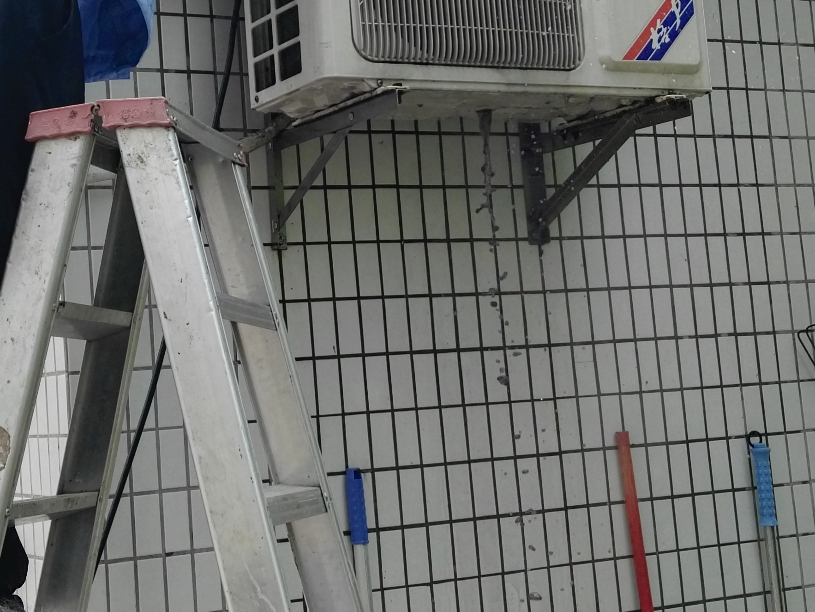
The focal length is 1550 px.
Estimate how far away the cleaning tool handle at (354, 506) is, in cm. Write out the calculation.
Opposite edges: (352, 467), (359, 546)
Physical size ≈ 13.7 cm
Size in the image = √((359 - 352)² + (546 - 467)²) = 79 px
Depth = focal length × physical size / size in the image = 1550 × 13.7 / 79 = 268.8 cm
